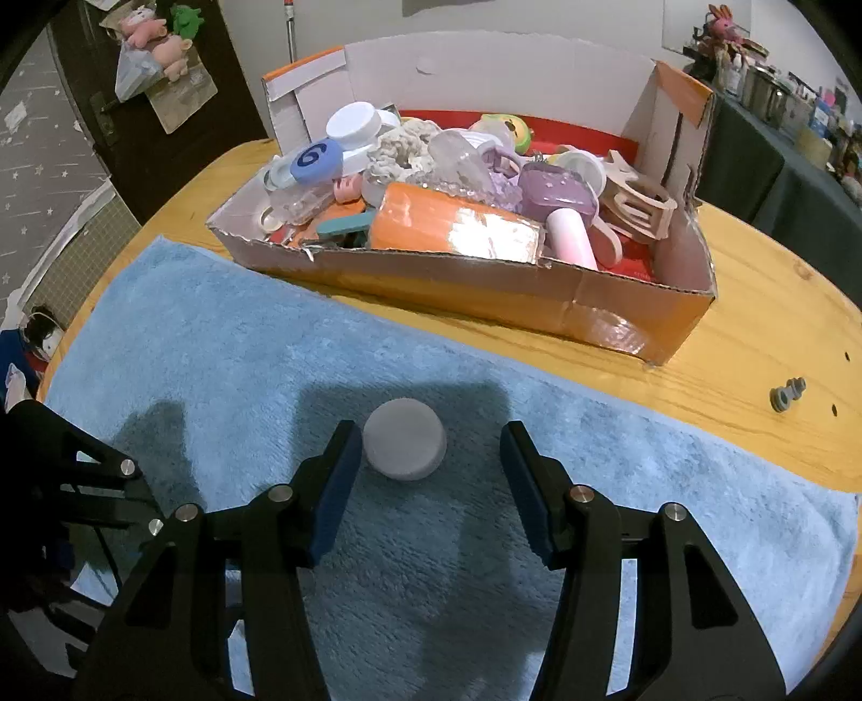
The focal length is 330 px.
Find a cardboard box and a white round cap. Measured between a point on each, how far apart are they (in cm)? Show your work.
Cardboard box: at (485, 293), depth ≈ 13.3 cm
White round cap: at (403, 446), depth ≈ 11.7 cm
Gap in the image plane ≈ 6.6 cm
Depth gap = 13.3 − 11.7 = 1.6 cm
Total distance = √(gap in the image plane² + depth gap²) = √(6.6² + 1.6²) = 6.8 cm
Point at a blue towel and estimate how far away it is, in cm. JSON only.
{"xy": [215, 344], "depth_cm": 17.3}
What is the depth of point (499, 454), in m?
0.12
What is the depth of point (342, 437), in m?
0.10
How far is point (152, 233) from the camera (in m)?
0.31
